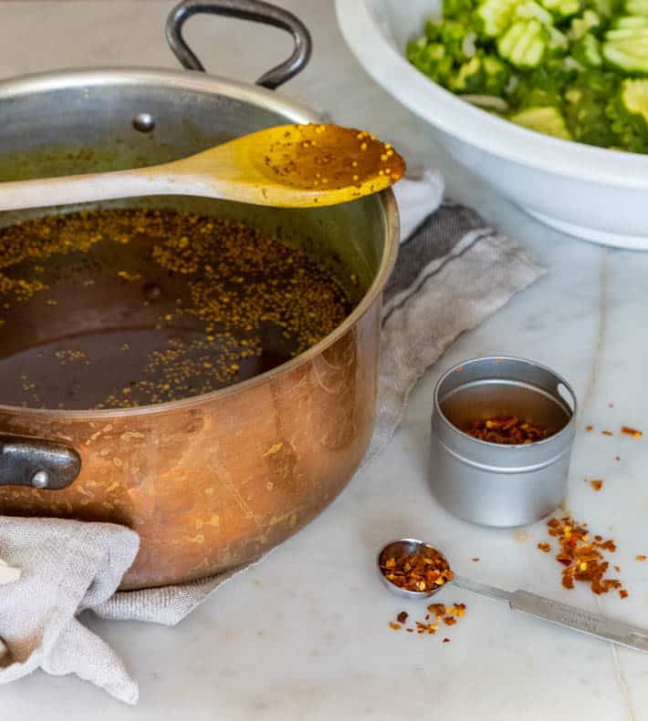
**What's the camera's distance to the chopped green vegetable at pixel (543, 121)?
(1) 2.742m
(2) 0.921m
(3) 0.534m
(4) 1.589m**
(2)

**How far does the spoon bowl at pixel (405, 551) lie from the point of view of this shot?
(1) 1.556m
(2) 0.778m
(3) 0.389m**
(2)

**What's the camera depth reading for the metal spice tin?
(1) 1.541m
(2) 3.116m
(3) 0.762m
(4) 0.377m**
(3)

